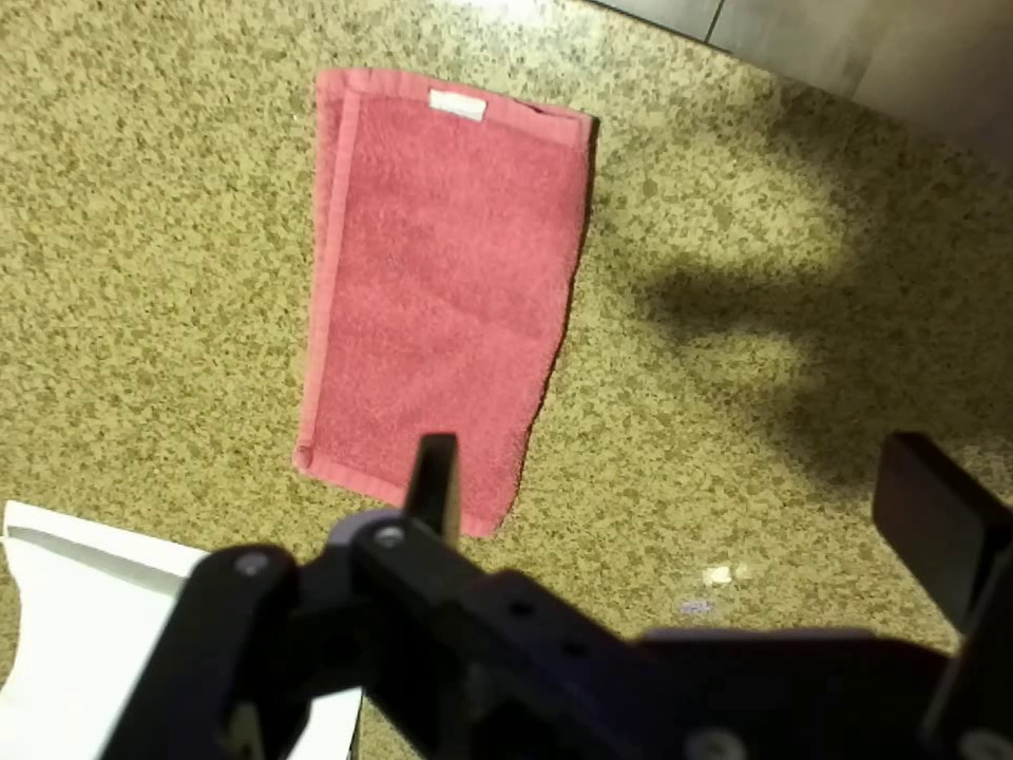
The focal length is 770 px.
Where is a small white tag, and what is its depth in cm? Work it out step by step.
Pixel: (456, 105)
Edges: (428, 94), (484, 112)
Size in pixels = √((484 - 428)² + (112 - 94)²) = 59 px
True size ≈ 3.1 cm
Distance = focal length · true size / size in pixels = 770 · 3.1 / 59 = 40.5 cm
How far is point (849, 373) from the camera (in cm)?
43.1
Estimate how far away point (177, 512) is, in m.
0.56
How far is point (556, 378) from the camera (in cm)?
46.2
